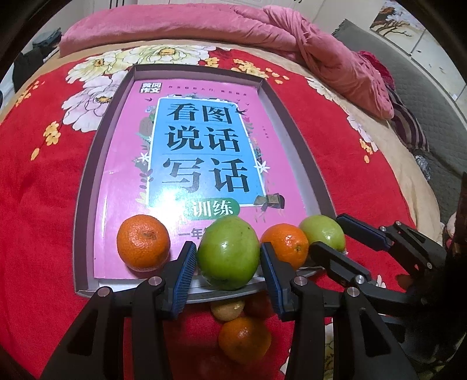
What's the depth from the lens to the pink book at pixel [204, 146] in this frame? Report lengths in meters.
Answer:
0.188 meters
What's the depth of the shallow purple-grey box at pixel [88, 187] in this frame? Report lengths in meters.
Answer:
0.113 meters
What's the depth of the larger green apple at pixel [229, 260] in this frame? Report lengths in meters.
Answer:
0.103 meters
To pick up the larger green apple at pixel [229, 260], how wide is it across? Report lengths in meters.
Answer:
0.041 meters
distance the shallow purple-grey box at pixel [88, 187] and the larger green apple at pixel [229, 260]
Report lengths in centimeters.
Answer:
12.5 centimeters
